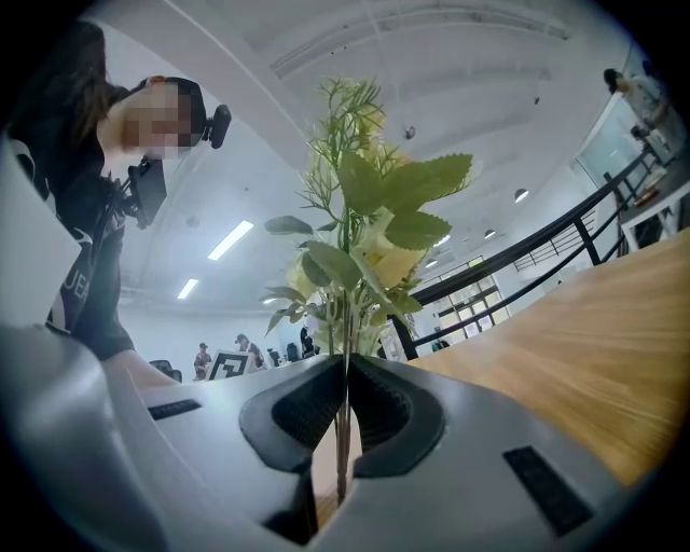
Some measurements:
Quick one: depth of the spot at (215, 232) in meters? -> Roughly 2.83m.
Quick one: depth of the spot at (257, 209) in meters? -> Roughly 2.88m.
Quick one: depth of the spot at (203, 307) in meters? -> Roughly 4.48m.
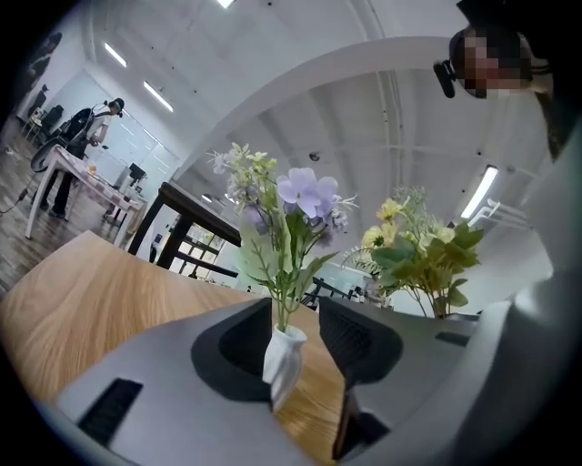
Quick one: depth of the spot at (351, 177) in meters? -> Roughly 3.08m.
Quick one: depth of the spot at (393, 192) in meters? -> Roughly 2.77m.
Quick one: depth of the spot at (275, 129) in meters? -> Roughly 2.71m.
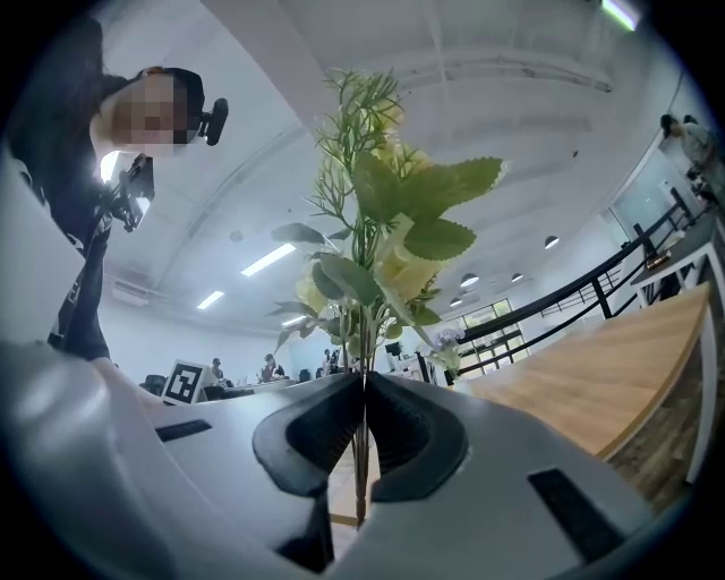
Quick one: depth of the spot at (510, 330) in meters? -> Roughly 5.69m.
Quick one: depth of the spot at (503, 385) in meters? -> Roughly 0.51m.
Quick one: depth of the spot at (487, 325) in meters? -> Roughly 0.95m.
